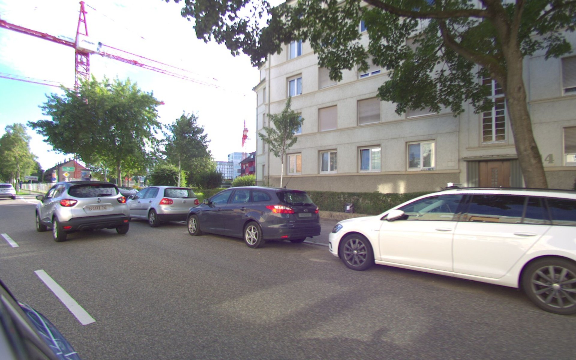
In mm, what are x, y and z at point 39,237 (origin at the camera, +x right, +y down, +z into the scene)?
(-6575, 1528, 8061)

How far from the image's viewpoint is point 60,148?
24.7 m

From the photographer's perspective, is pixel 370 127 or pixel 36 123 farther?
pixel 36 123

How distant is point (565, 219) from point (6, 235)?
12.2m

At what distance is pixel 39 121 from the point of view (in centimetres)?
2261

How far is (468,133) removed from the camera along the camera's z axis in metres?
15.5

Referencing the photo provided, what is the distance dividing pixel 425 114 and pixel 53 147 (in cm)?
2781

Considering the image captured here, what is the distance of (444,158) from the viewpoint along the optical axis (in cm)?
1618

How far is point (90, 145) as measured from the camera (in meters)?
24.7

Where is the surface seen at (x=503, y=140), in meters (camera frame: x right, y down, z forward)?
(10.85, -1.85, 14.74)

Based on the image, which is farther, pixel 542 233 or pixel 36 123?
pixel 36 123

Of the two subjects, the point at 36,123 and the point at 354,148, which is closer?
the point at 354,148

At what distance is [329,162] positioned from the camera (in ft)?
70.2

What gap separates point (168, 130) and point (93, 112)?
9625 mm

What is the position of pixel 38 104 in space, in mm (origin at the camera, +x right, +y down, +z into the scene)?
(-18728, -5505, 22855)

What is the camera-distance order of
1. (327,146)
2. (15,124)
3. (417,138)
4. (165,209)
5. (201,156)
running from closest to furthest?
1. (165,209)
2. (417,138)
3. (201,156)
4. (327,146)
5. (15,124)

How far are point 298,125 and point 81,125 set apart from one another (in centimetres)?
1982

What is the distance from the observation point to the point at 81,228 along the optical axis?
22.7 feet

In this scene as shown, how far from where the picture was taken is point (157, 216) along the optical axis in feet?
34.0

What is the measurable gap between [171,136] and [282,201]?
16204 millimetres

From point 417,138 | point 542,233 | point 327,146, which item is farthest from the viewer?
point 327,146

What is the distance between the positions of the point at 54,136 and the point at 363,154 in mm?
23770

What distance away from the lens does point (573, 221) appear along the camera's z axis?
3465 mm
